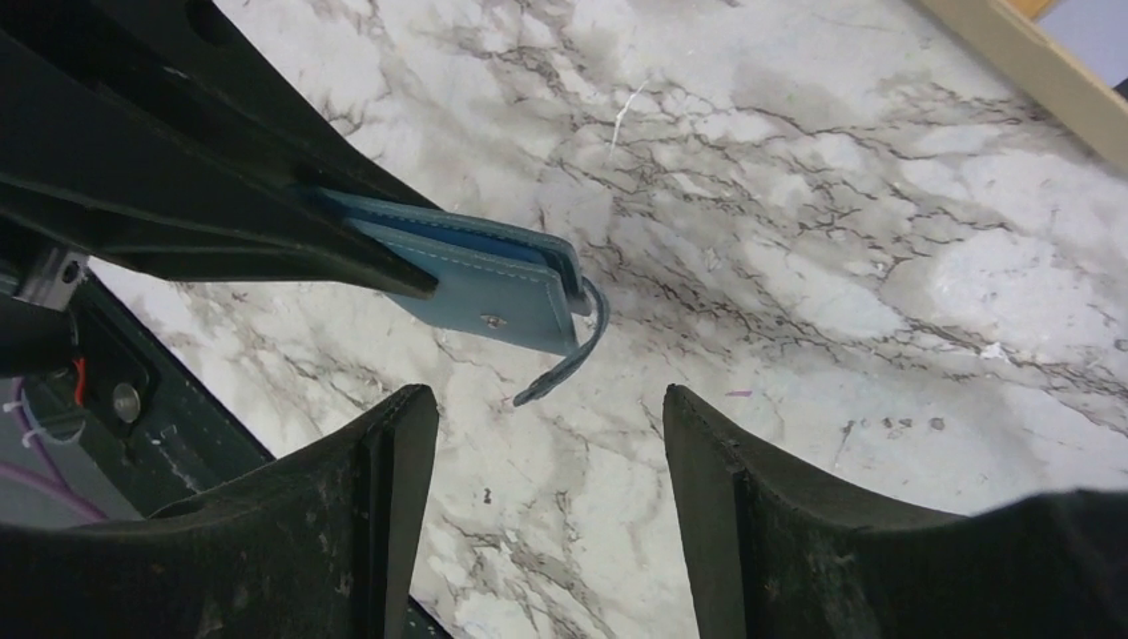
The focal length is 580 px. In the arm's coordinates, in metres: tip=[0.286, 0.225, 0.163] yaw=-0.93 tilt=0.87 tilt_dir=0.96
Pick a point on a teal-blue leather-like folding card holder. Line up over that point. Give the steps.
Teal-blue leather-like folding card holder: at (515, 286)
Going straight down, the gripper lands at: (663, 344)
Offset right in the picture: about -0.010 m
Offset up in the picture: about 0.027 m
Picture right, in the arm's axes = (cos(yaw), sin(yaw)) = (cos(-0.93), sin(-0.93)) = (0.598, -0.802)
Picture up, in the arm's axes = (-sin(yaw), cos(yaw)) = (0.802, 0.598)
Move = offset right * picture right + offset up * picture up = -0.010 * (0.598, -0.802) + 0.027 * (0.802, 0.598) = (0.016, 0.024) m
New position = tip + move = (0.286, 0.225) + (0.016, 0.024) = (0.302, 0.249) m
Length of the move = sqrt(0.016^2 + 0.024^2) = 0.029 m
Lined up to begin with (within 0.02 m)? 0.029 >= 0.02, so no
